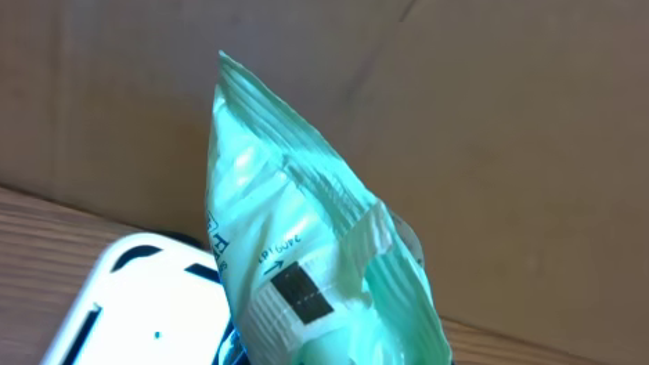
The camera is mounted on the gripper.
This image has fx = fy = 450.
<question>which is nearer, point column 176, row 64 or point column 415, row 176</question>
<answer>Point column 176, row 64</answer>
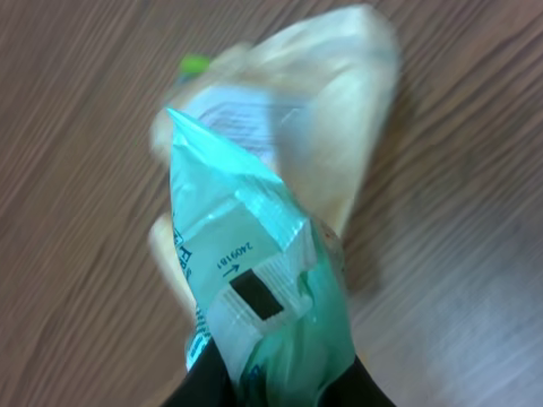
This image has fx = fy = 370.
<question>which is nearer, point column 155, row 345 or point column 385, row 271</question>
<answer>Point column 385, row 271</answer>
